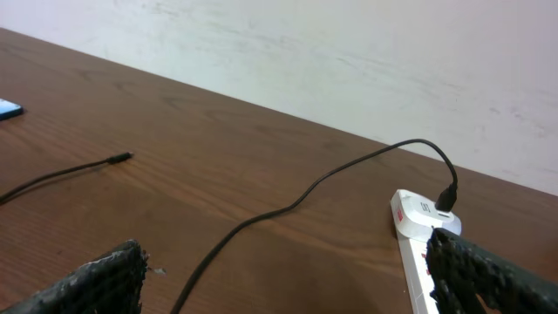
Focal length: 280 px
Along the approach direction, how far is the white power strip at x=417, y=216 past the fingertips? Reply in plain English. Around 19.5 cm to go.
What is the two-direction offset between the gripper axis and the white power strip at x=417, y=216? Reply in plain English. It's 16.1 cm right and 12.7 cm down in the gripper's frame.
